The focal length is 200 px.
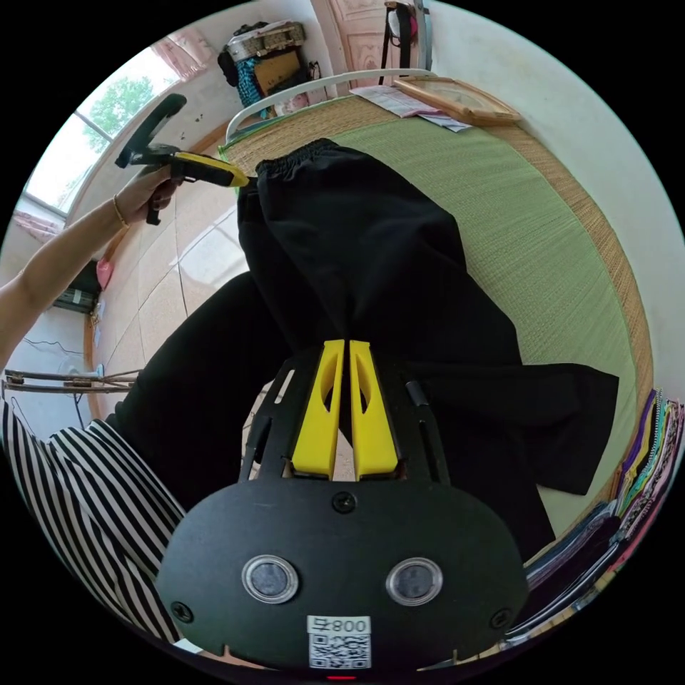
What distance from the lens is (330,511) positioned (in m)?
0.04

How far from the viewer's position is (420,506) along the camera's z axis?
0.139 ft
